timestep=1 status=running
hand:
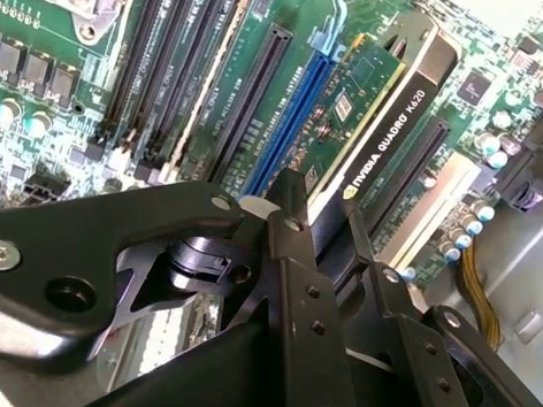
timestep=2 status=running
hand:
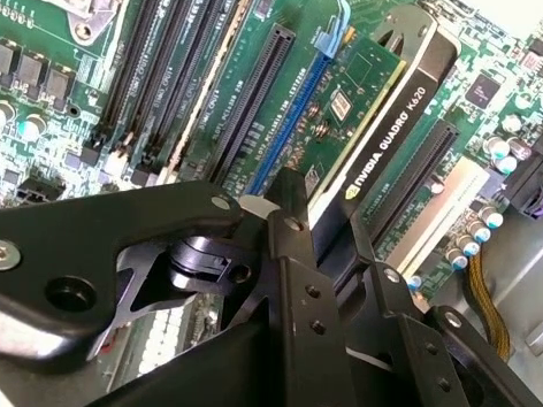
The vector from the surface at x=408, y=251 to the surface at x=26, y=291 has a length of eighteen centimetres.
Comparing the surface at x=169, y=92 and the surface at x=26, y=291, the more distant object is the surface at x=169, y=92.
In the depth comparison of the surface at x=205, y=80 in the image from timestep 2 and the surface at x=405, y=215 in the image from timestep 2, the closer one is the surface at x=205, y=80 in the image from timestep 2.
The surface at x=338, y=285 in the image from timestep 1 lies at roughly thirteen centimetres from the camera.
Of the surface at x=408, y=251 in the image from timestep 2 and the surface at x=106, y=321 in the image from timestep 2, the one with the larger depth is the surface at x=408, y=251 in the image from timestep 2.
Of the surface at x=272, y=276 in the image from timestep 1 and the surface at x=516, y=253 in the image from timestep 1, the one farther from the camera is the surface at x=516, y=253 in the image from timestep 1.
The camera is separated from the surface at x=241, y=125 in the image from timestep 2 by twenty centimetres.
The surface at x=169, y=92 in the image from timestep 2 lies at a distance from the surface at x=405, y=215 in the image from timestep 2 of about twelve centimetres.
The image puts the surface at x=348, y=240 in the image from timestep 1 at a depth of fourteen centimetres.
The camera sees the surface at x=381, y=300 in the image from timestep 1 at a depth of eleven centimetres.
